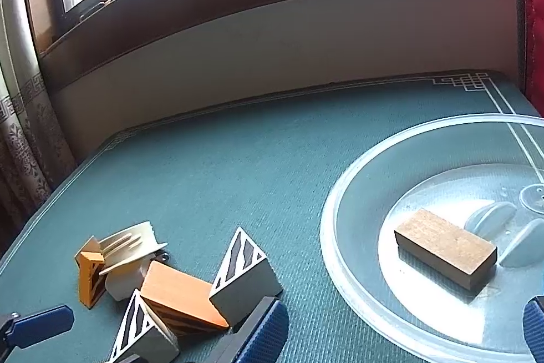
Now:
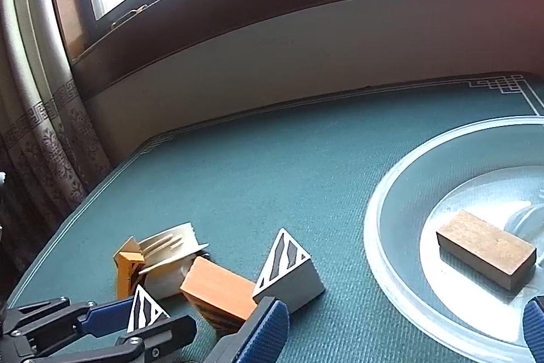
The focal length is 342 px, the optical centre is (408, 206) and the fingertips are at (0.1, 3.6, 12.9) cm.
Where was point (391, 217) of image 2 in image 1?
[349, 216]
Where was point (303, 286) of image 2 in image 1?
[260, 287]
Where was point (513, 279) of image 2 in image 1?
[473, 279]
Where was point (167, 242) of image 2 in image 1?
[126, 241]
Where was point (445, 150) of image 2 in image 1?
[406, 147]
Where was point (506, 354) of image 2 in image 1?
[466, 357]
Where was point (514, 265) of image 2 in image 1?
[474, 264]
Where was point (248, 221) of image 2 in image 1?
[207, 219]
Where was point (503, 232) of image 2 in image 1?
[463, 231]
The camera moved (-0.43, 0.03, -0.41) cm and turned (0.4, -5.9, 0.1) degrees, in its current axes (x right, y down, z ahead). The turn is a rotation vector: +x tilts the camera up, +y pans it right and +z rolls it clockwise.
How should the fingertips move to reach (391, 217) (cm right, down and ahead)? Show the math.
Same point in image 1: (349, 216)
Lens distortion: small
Without the rotation = (349, 216) rotated by (-0.4, 5.9, -0.1) degrees = (385, 218)
Disparity in x = 385 - 391 = -6 px, too small to triangulate
Estimated depth ≈ 21.9 cm
Right of the camera = (x - centre x) × depth / focal length = (391 - 408) × 21.9 / 342 = -1.1 cm
Down from the camera = (y - centre y) × depth / focal length = (217 - 206) × 21.9 / 342 = 0.7 cm
Offset = (right, down, depth) - fingertips = (-1.1, 0.7, 21.9) - (0.1, 3.6, 12.9) = (-1.2, -2.9, 9.0) cm
Is that point where the fingertips would close? no
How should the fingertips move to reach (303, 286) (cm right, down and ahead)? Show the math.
Same point in image 1: (260, 287)
Lens distortion: too large to triangulate
Estimated depth ≈ 19.3 cm
Right of the camera ≈ -6.3 cm
Down from the camera ≈ 4.8 cm
Offset = (right, down, depth) - fingertips = (-6.3, 4.8, 19.3) - (0.1, 3.6, 12.9) = (-6.4, 1.2, 6.4) cm
Is that point where the fingertips would close? no
